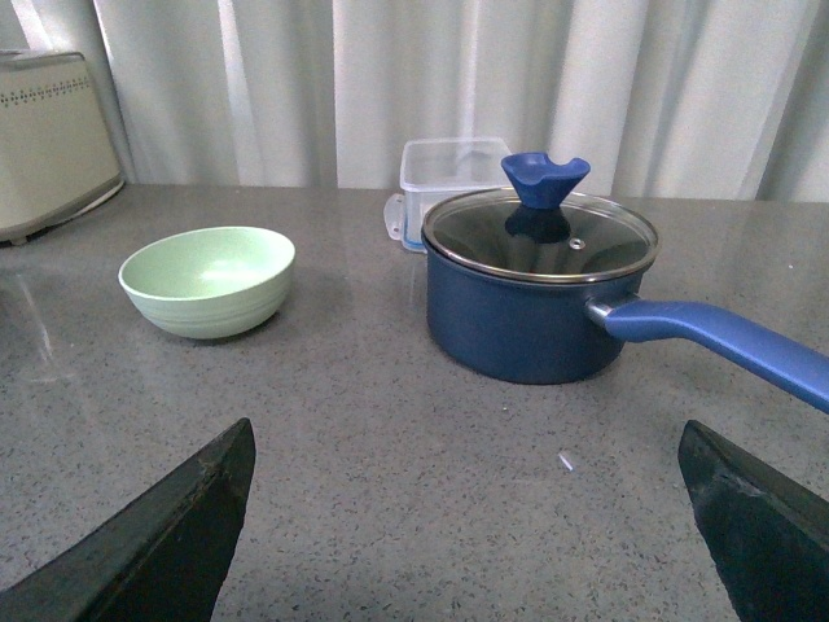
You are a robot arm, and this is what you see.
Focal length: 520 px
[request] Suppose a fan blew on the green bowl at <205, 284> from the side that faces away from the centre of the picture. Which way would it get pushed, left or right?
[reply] right
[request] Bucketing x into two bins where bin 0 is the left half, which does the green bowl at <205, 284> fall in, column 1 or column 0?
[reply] column 0
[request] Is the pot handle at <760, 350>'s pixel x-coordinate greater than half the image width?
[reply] yes
